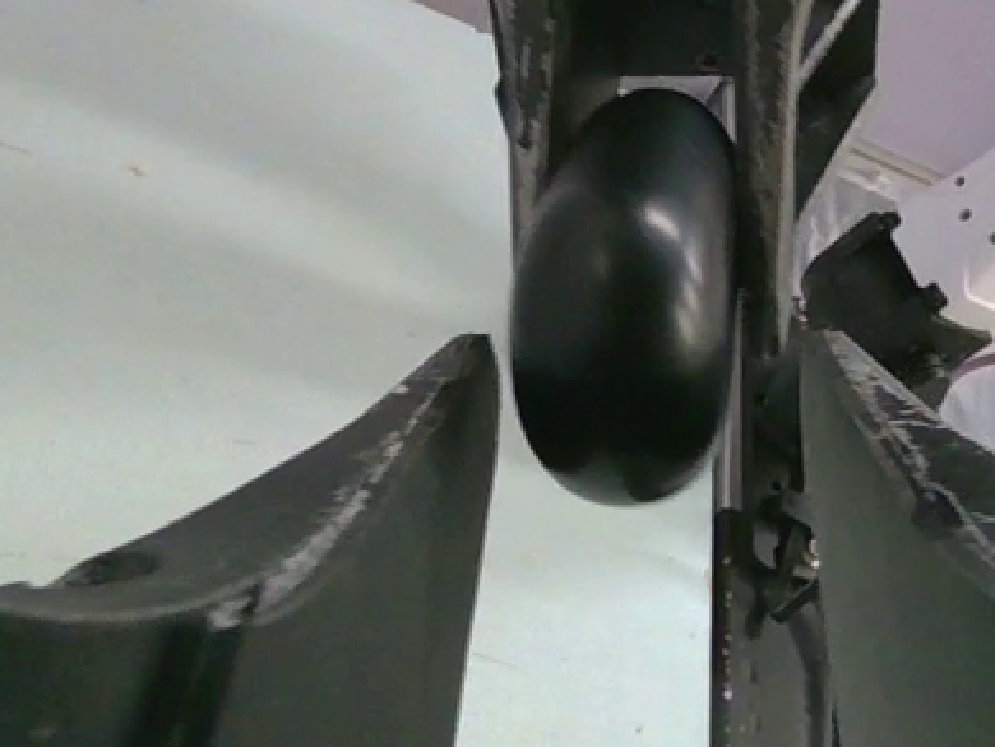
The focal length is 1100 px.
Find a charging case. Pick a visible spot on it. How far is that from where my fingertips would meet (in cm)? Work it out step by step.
Where the fingertips would meet: at (644, 359), depth ≈ 14.9 cm
Charging case: at (618, 274), depth ≈ 11.7 cm
Ahead = object depth - fingertip depth = 11.7 - 14.9 = -3.2 cm
Right of the fingertips ≈ -0.2 cm
Down from the fingertips ≈ -1.3 cm
Straight-line distance = √(ahead² + right² + down²) = √((-3.2)² + (-0.2)² + (-1.3)²) = 3.5 cm
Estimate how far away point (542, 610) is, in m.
0.491
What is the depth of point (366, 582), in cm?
8.2
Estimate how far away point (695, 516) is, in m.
0.564
